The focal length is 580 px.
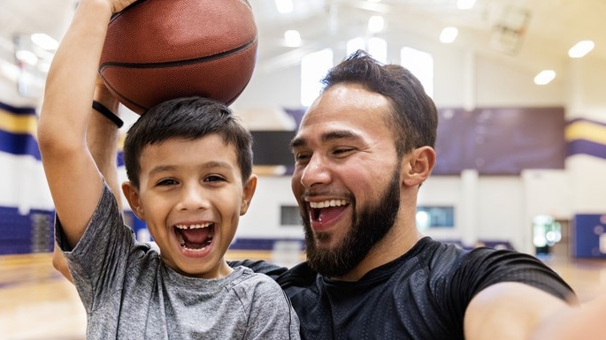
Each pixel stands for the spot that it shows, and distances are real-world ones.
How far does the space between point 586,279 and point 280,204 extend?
637cm

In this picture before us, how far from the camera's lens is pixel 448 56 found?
12391 mm

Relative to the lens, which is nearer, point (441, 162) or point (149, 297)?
point (149, 297)

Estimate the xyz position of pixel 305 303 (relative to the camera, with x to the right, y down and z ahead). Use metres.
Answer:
(0.01, 0.29, 1.28)

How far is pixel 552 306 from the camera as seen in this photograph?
726 millimetres

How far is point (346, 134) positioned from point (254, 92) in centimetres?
1162

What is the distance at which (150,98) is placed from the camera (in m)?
1.26

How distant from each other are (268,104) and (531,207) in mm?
5785

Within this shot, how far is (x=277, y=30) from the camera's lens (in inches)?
469

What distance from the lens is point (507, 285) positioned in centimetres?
83

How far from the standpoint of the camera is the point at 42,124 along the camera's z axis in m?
1.00

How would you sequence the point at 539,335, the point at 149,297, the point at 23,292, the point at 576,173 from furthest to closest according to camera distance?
the point at 576,173, the point at 23,292, the point at 149,297, the point at 539,335

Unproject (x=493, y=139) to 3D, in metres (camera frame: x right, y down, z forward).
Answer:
(3.88, -0.61, 11.92)

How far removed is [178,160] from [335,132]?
367 mm

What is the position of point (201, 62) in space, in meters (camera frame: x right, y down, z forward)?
(-0.22, -0.23, 1.25)

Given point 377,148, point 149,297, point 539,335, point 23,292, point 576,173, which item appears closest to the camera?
point 539,335

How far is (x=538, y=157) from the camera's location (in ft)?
38.7

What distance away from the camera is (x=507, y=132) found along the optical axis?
39.0 feet

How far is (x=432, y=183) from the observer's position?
39.6ft

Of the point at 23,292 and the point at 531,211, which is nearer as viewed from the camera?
the point at 23,292

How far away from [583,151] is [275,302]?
11.7 metres

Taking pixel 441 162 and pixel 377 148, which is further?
pixel 441 162

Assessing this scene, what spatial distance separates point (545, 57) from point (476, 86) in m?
1.44
